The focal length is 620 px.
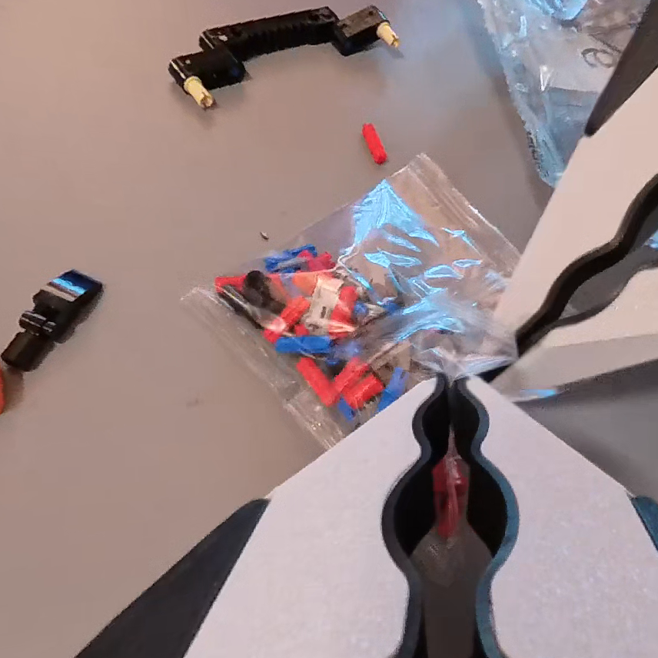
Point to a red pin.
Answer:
(446, 486)

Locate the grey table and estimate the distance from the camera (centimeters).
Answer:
[35,186], 20.6 centimeters

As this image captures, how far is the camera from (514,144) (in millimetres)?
256

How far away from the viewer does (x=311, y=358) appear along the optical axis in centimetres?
17.5

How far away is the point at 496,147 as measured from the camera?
0.831ft

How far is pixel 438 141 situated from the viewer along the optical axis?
24.9cm

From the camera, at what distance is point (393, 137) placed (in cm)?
24.5

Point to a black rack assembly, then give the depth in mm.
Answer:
(283, 42), 256 mm

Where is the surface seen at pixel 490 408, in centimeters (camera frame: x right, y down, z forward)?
(3.1, 1.5, 11.2)

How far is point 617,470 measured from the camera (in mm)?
181

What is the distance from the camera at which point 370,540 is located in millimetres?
83

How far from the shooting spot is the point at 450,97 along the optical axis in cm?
26.3
